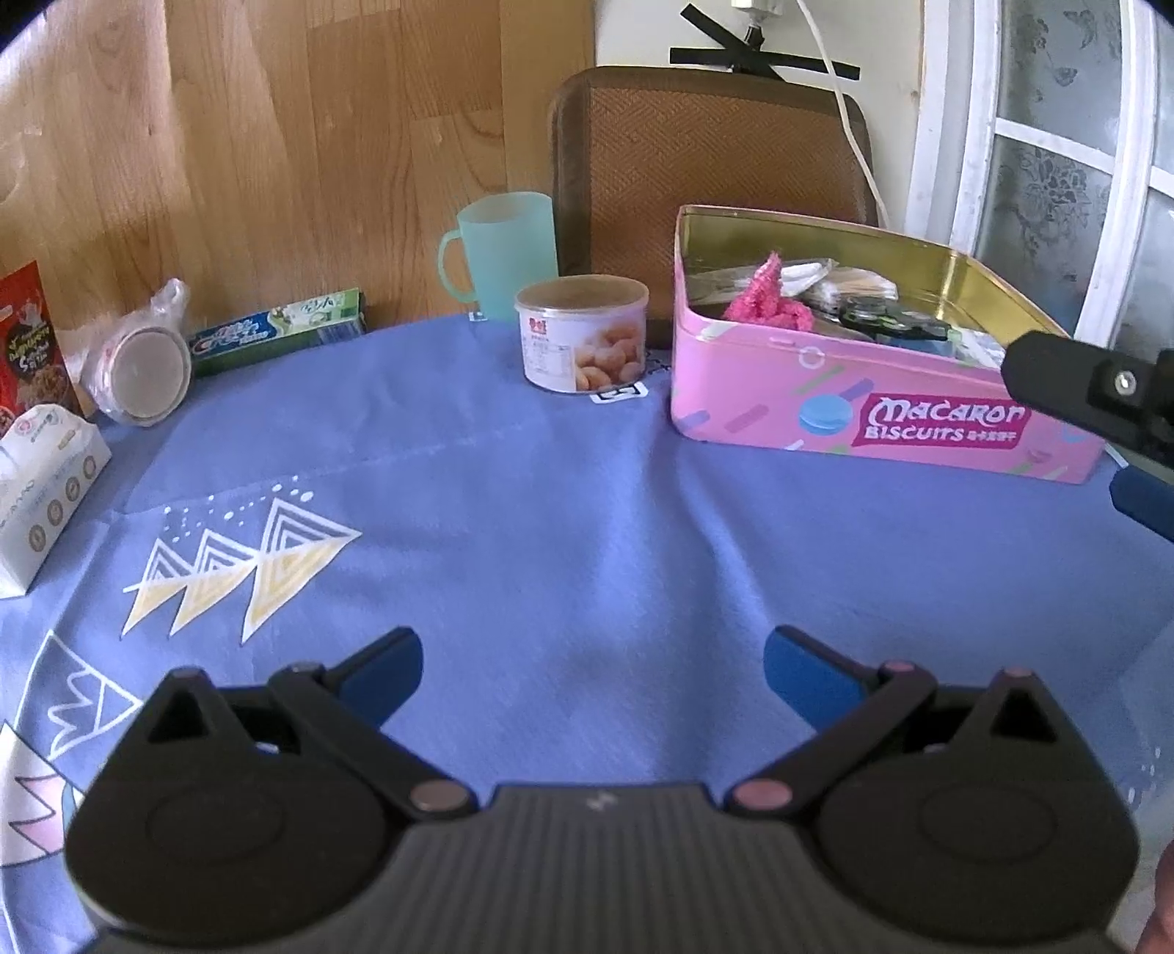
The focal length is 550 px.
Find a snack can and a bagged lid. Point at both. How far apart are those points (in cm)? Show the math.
Snack can: pixel (582, 332), depth: about 29.8 cm
Bagged lid: pixel (144, 364), depth: about 31.9 cm
Offset in the image plane: about 36.7 cm
Depth offset = 31.9 - 29.8 = 2.1 cm
Straight-line distance = sqrt(offset in the image plane^2 + depth offset^2) = sqrt(36.7^2 + 2.1^2) = 36.8 cm
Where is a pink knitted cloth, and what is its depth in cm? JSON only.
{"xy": [767, 298], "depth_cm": 26.3}
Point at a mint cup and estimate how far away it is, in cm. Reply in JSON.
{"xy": [507, 254], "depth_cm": 39.5}
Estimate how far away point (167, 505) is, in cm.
25.7
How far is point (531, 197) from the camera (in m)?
0.40
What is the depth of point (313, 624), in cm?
19.8
